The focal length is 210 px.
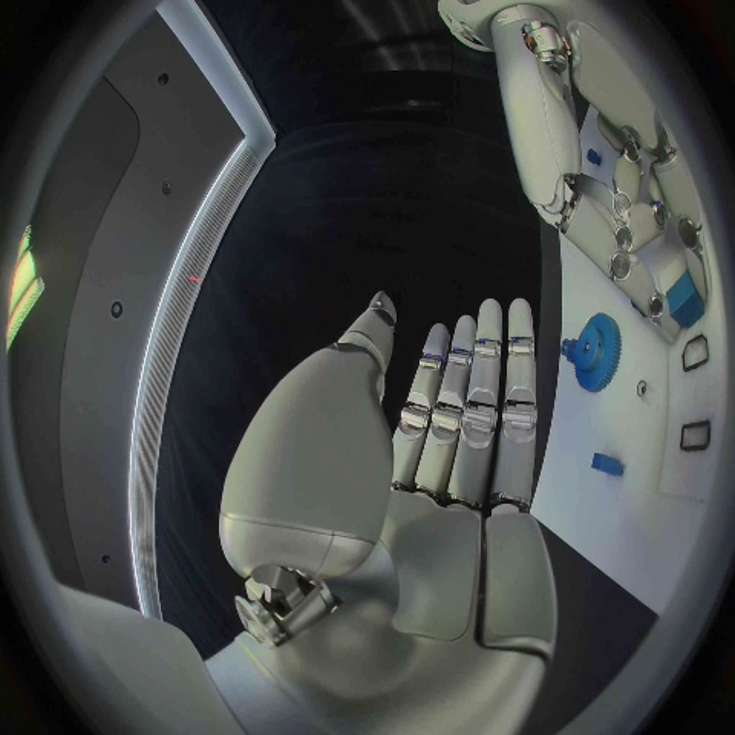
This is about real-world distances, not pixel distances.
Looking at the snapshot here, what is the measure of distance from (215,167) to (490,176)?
1.559m

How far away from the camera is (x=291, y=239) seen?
808 mm

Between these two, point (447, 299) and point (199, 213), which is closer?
point (447, 299)

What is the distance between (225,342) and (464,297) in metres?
0.947

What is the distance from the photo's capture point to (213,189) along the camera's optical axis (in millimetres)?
904

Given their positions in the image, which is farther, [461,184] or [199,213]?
[199,213]

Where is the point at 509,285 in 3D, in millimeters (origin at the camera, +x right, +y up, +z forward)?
(407, 194, 518)

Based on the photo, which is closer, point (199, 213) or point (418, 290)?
point (418, 290)

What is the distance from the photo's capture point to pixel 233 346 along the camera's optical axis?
2.537 ft

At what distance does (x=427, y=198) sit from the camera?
2.179 ft

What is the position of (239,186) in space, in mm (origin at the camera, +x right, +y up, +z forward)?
(-887, 983, 1037)

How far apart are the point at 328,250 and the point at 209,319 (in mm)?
706

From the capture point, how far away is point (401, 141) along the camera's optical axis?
780 mm

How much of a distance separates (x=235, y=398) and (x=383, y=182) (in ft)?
3.031

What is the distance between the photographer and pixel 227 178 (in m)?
0.956

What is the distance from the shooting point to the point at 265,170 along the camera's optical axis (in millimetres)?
1086

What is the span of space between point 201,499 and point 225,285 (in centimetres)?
83.7

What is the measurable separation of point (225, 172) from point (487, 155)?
1.514 meters

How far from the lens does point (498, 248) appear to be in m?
0.550

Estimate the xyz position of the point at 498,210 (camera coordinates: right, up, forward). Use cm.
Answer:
(44.8, 44.3, 57.4)

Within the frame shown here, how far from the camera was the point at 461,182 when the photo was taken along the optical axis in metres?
0.639
